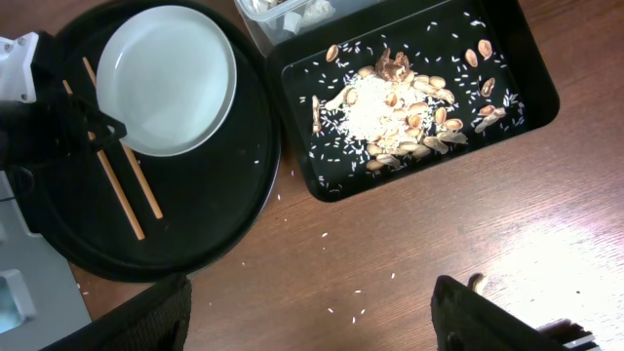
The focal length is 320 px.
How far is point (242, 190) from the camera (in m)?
0.39
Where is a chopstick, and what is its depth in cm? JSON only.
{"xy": [131, 156], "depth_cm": 41.1}
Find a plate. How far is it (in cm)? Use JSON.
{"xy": [168, 62], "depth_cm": 40.8}
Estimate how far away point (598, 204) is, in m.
0.34
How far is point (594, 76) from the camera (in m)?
0.35
